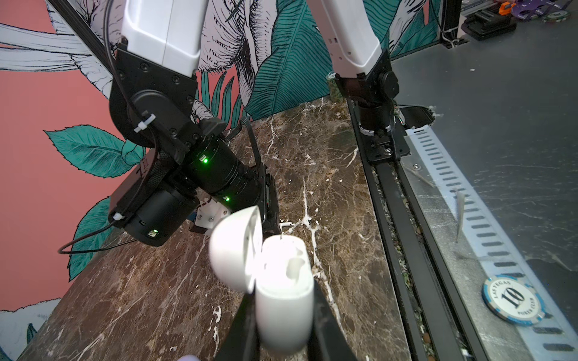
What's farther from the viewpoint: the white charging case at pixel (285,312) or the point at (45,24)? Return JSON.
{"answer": "point at (45,24)"}
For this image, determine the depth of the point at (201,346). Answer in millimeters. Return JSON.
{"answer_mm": 285}
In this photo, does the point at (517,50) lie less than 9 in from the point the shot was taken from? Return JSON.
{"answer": false}
